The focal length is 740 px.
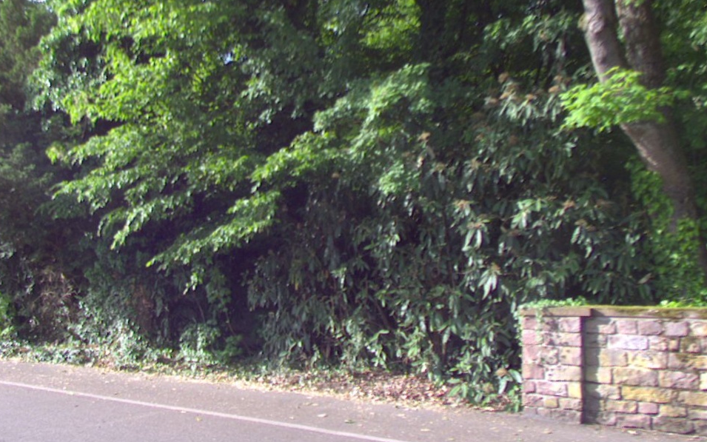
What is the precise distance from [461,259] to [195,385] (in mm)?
4011

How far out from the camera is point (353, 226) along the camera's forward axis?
10.2 m

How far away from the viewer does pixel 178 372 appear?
11000mm

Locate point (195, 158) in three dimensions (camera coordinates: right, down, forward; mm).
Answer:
(-2482, -969, 11502)

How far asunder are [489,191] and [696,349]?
2627 mm

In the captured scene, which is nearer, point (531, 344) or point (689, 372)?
point (689, 372)

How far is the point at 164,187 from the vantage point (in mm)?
10234

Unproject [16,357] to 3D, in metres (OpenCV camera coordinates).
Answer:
(-6.33, 2.50, 12.97)

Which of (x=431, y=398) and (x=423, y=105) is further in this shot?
(x=431, y=398)

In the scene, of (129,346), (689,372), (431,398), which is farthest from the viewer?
(129,346)

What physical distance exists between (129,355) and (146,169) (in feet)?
9.68

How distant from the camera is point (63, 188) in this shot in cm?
1259

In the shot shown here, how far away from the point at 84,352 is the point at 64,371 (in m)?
0.61

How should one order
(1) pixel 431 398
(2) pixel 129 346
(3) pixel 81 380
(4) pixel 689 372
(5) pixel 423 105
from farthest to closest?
(2) pixel 129 346, (3) pixel 81 380, (1) pixel 431 398, (5) pixel 423 105, (4) pixel 689 372

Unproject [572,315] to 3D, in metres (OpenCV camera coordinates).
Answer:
(2.21, 0.96, 8.20)

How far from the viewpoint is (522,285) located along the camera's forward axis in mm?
8967

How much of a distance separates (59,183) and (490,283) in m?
7.26

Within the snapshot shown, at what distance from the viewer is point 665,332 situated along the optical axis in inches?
312

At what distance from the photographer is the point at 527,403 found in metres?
8.79

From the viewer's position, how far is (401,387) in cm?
940

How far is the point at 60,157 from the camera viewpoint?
36.0 ft

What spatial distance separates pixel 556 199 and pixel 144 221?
5575 mm

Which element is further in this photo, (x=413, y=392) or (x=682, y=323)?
(x=413, y=392)
